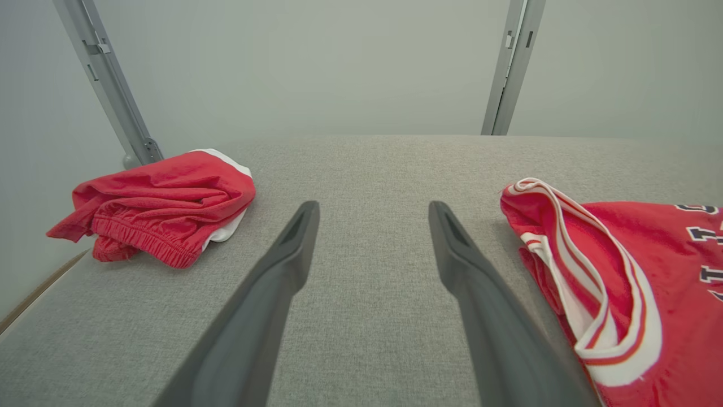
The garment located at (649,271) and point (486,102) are 61.5 cm apart.
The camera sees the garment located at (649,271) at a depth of 19.0 cm.
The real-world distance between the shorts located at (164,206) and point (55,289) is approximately 13.7 cm.
